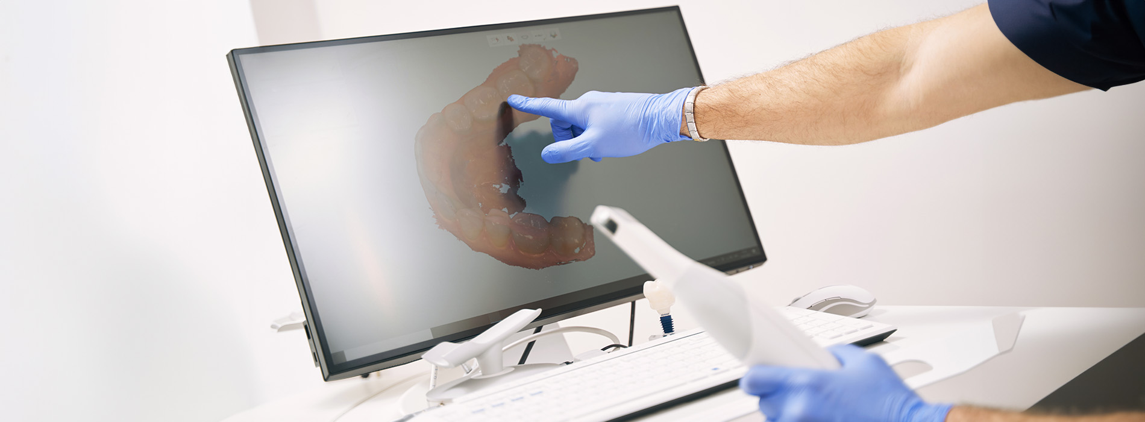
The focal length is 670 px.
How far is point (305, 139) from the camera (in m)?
0.739
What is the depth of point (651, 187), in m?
0.890
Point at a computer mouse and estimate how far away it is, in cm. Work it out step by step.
Position in the image: (838, 301)
Endpoints: (791, 301), (874, 301)
Apparent size = 874 - 791 = 83 px
Physical size: about 9.6 cm
Distance from the camera = focal length * physical size / apparent size = 670 * 9.6 / 83 = 77.5 cm
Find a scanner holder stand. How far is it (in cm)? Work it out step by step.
Position in the image: (484, 359)
Endpoints: (426, 393), (539, 314)
Apparent size = sqrt((539 - 426)^2 + (393 - 314)^2) = 138 px
Physical size: about 14.2 cm
Distance from the camera = focal length * physical size / apparent size = 670 * 14.2 / 138 = 68.9 cm
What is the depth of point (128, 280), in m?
0.820
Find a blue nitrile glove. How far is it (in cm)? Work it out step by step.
Position in the image: (607, 123)
Endpoints: (513, 107), (680, 118)
Apparent size = sqrt((680 - 513)^2 + (118 - 107)^2) = 167 px
Physical size: about 21.7 cm
Distance from the camera = focal length * physical size / apparent size = 670 * 21.7 / 167 = 87.1 cm
